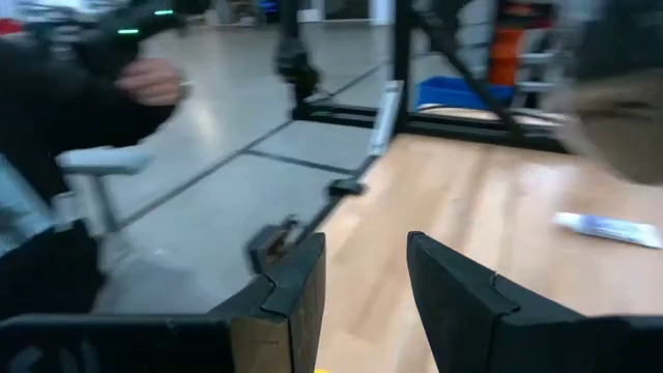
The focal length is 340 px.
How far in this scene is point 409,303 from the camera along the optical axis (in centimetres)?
34.7

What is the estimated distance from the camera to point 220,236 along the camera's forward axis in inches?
71.11

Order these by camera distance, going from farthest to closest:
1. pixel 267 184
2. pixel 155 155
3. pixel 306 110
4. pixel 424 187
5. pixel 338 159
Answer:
pixel 155 155, pixel 338 159, pixel 267 184, pixel 306 110, pixel 424 187

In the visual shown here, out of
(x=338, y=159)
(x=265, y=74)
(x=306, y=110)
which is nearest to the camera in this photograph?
(x=306, y=110)

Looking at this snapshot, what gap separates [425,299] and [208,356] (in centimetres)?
6.7

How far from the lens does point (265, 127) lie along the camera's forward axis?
310.1 centimetres

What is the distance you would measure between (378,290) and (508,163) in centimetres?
35.1

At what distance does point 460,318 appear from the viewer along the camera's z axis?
71mm

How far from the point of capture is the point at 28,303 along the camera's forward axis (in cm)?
55.2

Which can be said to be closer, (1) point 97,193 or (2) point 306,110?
(2) point 306,110

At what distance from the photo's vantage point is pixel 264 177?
2325 mm

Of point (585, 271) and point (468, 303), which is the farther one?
point (585, 271)

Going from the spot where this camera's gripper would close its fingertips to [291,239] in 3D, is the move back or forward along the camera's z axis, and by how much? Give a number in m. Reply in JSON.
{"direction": "forward", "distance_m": 0.325}

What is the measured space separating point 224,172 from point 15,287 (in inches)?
76.40

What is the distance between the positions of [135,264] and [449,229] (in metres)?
0.64

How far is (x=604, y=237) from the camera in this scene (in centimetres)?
39.8

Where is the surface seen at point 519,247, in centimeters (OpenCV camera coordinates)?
(22.3, 7.0, 40.0)

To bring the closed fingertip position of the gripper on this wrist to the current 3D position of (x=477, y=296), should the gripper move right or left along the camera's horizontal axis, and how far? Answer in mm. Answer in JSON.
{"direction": "right", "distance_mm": 17}

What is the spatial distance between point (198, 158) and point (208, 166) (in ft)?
0.64

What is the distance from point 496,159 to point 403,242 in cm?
27.7

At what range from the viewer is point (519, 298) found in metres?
0.06

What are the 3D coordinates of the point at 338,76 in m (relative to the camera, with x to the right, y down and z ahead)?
(0.057, -1.314, 3.909)

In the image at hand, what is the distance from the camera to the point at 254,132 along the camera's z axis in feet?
9.94

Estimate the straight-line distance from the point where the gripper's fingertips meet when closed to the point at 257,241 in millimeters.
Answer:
280

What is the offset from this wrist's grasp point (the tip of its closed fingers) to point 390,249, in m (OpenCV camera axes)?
(0.060, 0.056, 0.307)

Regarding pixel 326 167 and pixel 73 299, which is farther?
pixel 326 167

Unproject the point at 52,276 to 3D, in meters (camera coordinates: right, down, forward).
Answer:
(-0.488, 0.151, 0.576)
